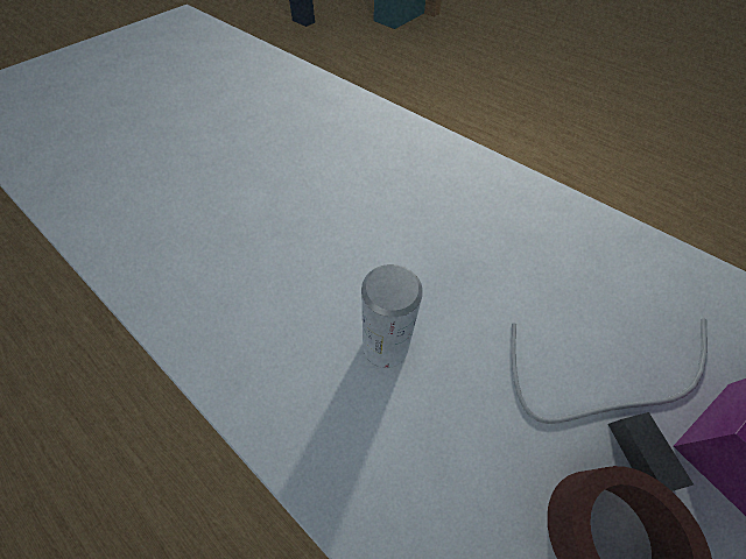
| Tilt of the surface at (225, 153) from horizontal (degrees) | 0 |
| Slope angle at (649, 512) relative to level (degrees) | 90 |
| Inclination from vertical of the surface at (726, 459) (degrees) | 0 |
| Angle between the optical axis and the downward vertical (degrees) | 33 |
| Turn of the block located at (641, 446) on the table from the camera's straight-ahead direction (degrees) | 14 |
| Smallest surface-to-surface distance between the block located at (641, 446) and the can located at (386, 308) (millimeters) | 220 |
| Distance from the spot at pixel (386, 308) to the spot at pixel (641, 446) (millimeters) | 283 |
